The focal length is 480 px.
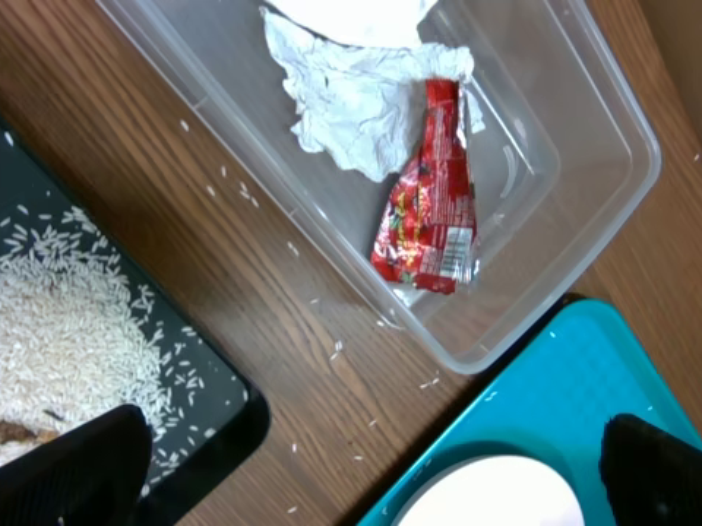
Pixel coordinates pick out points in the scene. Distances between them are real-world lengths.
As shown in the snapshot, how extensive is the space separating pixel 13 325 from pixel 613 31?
18.66 inches

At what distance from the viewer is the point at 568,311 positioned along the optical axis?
0.374m

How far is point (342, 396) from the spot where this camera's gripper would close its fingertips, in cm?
24.4

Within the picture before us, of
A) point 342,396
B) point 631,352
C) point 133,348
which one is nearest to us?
point 133,348

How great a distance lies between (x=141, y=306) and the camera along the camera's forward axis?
286mm

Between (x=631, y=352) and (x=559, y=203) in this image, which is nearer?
(x=559, y=203)

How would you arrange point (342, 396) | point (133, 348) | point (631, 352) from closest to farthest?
1. point (133, 348)
2. point (342, 396)
3. point (631, 352)

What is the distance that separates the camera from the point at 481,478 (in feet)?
1.187

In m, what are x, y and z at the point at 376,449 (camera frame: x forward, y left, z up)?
(0.342, -0.019, -0.135)

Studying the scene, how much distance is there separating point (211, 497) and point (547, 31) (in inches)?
13.88

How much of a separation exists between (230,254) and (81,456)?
0.231m

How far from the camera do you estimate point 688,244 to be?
423 mm

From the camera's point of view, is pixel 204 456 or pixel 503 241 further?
pixel 503 241

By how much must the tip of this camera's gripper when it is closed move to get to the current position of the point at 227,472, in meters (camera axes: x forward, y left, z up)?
(0.189, 0.077, -0.090)

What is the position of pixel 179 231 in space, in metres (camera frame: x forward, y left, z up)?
(0.292, 0.103, 0.019)

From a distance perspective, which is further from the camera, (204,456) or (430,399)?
(430,399)

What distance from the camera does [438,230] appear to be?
31.1 cm

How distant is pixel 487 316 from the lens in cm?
26.8

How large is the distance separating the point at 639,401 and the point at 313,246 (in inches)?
13.00

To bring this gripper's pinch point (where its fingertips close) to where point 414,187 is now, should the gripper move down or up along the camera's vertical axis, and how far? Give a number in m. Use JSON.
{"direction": "up", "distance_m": 0.083}

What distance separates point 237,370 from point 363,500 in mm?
137

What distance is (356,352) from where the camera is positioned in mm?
332

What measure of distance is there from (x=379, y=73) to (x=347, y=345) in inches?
7.14

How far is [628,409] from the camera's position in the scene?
0.409 meters

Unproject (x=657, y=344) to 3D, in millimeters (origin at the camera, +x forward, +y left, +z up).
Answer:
(420, -282, -75)

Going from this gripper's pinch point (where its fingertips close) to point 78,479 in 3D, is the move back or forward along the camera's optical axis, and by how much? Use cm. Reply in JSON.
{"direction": "back", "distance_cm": 1.9}

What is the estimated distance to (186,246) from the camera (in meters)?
0.294
